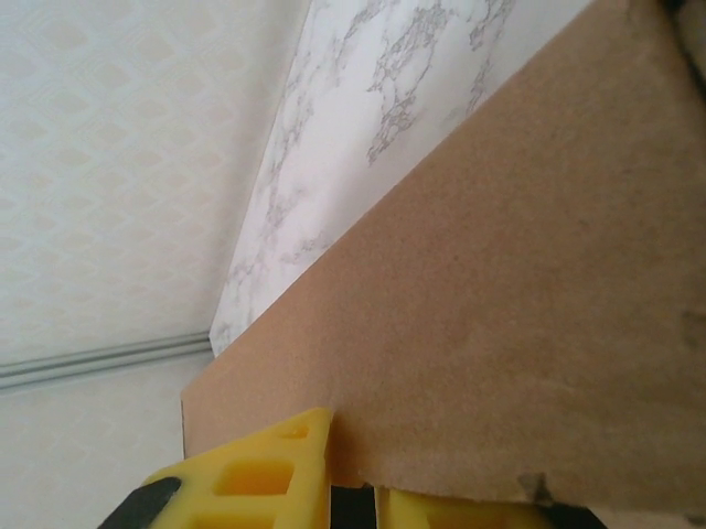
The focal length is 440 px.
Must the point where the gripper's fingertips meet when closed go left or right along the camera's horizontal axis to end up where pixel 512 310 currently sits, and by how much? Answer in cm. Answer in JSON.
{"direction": "right", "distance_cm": 2.0}

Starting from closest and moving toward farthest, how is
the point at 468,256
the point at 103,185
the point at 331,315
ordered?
the point at 468,256 < the point at 331,315 < the point at 103,185

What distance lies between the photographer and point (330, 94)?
37.9 cm

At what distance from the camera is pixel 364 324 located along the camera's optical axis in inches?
3.49

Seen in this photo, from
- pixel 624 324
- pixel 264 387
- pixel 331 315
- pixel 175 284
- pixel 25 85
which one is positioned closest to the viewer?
pixel 624 324

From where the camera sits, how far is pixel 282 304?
0.132 metres

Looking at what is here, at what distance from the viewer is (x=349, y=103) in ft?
1.170

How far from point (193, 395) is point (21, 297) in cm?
48.7

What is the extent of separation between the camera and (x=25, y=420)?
65.8 cm

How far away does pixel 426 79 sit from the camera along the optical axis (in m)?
0.282

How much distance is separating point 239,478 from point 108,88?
44.6 centimetres

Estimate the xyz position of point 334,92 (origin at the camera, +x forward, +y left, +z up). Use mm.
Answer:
(374, 16, 152)

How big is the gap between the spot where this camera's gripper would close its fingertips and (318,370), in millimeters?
18

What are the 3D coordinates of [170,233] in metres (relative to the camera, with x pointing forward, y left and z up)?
(0.594, 0.250, 0.048)

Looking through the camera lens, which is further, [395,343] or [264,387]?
[264,387]

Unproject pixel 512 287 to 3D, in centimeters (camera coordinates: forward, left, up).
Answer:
(5.8, -2.1, -0.3)

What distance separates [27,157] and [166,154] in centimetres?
12.9

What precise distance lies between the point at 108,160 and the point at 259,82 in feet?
0.603

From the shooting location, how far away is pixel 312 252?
434 mm

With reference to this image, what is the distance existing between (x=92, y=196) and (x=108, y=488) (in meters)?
0.446

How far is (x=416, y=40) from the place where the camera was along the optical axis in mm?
286

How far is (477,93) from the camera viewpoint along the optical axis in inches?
9.82

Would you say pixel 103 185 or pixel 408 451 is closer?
pixel 408 451

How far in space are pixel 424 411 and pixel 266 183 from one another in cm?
47.5

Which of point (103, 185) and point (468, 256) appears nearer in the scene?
point (468, 256)

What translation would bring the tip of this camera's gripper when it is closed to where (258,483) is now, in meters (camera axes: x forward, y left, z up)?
(-0.021, 0.016, 0.000)

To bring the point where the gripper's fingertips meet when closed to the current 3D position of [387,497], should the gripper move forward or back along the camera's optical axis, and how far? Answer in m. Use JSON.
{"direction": "back", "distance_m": 0.030}
